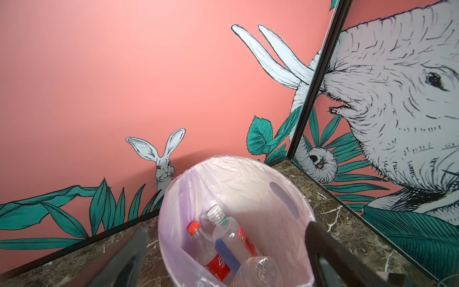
> Is the lilac liner at pixel (x=248, y=188) currently positioned right of the claw? (yes/no)
Yes
> If the red-capped bottle at pixel (x=198, y=238) were slid to the lilac liner at pixel (x=248, y=188), which way would it move in the image, down or up?
Up
> In a straight line, is the white-capped bottle at pixel (x=230, y=235) more than 10 cm from where the gripper's fingertips are? (yes/no)
Yes
> In this wrist camera shot, should the red-capped bottle at pixel (x=198, y=238) be moved to the right or to the left to line up with the gripper?
Right
